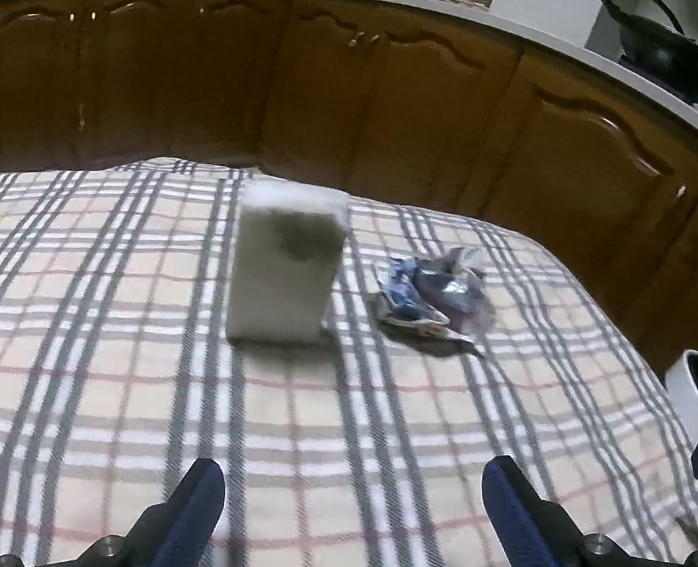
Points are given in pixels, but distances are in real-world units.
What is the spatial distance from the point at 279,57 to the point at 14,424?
49.36 inches

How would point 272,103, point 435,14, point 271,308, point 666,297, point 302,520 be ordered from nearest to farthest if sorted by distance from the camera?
point 302,520 < point 271,308 < point 666,297 < point 435,14 < point 272,103

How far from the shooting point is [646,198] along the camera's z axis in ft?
1.908

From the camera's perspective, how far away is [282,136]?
1.294 metres

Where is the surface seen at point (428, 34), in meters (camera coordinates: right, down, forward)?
(0.182, -0.601, 0.842)

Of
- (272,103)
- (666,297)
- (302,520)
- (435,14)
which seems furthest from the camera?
(272,103)

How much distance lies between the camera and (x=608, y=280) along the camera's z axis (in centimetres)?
67.2

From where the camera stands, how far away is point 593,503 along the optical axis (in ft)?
0.674

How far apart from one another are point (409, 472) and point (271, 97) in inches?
48.82

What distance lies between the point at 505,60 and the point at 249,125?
2.556 ft

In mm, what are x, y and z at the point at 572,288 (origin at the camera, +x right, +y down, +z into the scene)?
(229, -3, 381)

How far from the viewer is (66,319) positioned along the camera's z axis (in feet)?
0.681

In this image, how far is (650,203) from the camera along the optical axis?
0.578 metres

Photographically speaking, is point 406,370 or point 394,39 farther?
point 394,39

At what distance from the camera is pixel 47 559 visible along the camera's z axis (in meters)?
0.105

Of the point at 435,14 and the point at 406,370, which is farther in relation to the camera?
the point at 435,14

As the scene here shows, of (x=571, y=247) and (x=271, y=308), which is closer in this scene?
(x=271, y=308)

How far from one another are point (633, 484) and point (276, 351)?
27.3 cm

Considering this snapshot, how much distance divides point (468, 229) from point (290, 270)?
0.259m

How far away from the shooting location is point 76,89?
0.890 m

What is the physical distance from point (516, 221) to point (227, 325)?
73.2cm

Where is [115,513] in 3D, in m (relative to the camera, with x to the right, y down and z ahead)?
(-0.101, 0.093, 0.135)

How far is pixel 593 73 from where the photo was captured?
594 mm
